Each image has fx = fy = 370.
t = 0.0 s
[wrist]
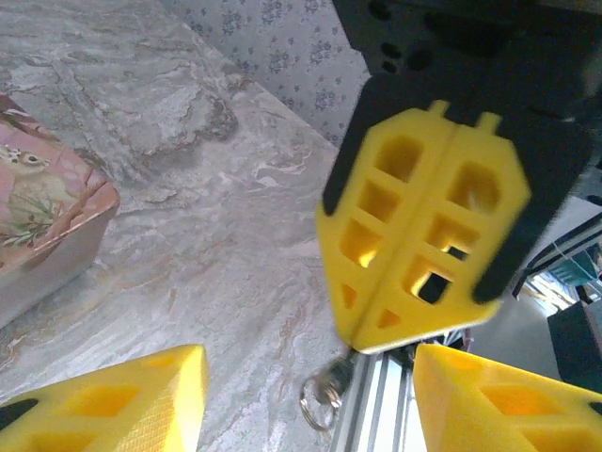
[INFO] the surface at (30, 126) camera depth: 25.9 cm
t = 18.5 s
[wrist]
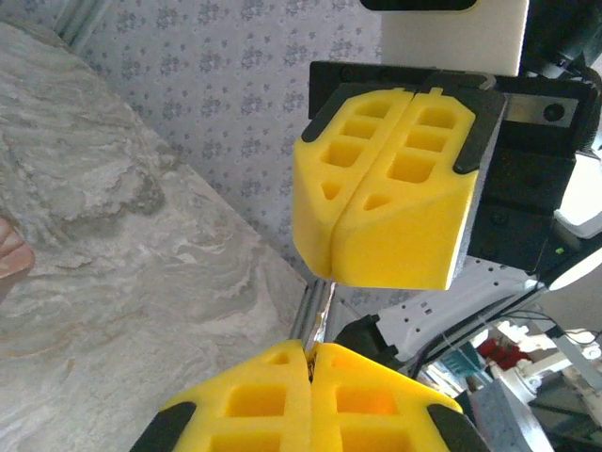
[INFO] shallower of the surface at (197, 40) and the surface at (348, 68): the surface at (348, 68)
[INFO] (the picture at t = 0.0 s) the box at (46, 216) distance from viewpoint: 22.8 cm
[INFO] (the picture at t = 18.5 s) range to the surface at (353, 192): 8.9 cm
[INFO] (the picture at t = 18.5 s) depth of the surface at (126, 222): 49.5 cm
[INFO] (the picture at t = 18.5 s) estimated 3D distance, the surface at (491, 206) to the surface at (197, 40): 74.4 cm
